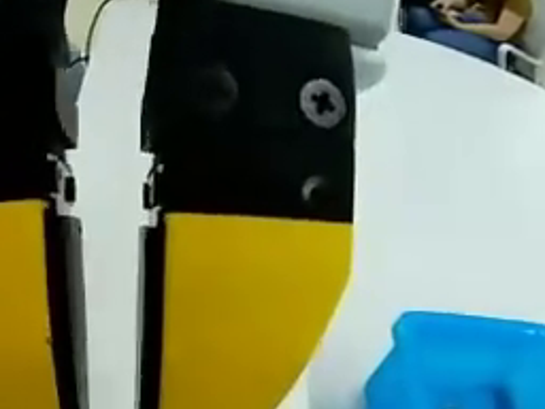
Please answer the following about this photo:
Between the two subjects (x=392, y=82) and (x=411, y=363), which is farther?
(x=392, y=82)

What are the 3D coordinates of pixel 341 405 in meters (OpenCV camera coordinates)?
(0.038, 0.092, 0.200)

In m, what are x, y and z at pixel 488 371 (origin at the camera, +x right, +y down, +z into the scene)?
(0.125, 0.079, 0.217)

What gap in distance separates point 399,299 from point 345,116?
0.23m

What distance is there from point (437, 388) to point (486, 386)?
3.7 cm

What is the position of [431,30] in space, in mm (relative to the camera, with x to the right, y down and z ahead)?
(735, -765, 1789)

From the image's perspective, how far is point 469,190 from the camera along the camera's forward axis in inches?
14.95

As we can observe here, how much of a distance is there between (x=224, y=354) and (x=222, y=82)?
30 mm

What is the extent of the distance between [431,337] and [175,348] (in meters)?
0.17

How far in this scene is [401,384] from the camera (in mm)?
174

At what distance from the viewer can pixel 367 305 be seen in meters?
0.25

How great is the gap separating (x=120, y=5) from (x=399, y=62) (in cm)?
38.5

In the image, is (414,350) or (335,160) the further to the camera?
(414,350)

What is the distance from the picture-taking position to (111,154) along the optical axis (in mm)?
302

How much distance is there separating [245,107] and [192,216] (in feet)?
0.04

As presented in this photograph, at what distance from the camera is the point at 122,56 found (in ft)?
1.42

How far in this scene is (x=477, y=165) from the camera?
1.387 feet

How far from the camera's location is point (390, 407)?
179 mm

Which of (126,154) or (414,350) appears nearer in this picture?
(414,350)

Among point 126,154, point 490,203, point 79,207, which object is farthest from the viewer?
point 490,203

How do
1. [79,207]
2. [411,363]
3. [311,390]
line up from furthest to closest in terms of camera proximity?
[79,207], [311,390], [411,363]

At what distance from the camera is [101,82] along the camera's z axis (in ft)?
1.26

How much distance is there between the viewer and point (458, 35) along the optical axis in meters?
1.73
